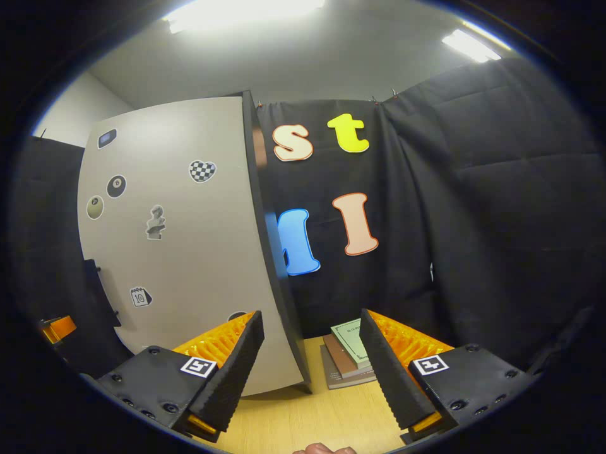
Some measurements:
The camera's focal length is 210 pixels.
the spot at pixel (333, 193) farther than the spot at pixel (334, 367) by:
37 cm
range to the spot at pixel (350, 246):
86 cm
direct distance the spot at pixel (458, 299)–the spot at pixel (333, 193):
79 cm
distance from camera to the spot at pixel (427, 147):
73 cm
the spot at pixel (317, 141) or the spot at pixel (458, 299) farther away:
The spot at pixel (317, 141)
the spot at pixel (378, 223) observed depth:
88 cm
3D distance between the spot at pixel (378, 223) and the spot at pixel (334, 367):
71 cm
